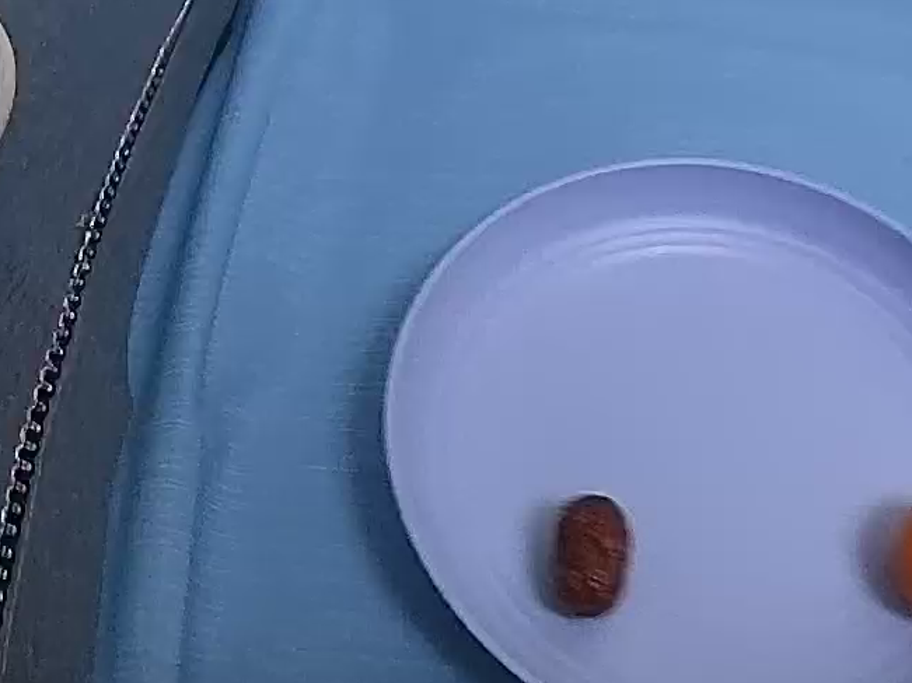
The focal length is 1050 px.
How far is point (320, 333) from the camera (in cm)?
31.7
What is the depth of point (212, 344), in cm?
30.8
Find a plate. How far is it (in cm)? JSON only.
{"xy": [687, 273], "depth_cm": 33.0}
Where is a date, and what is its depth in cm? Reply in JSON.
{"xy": [589, 556], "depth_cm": 26.9}
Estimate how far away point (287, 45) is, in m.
0.376
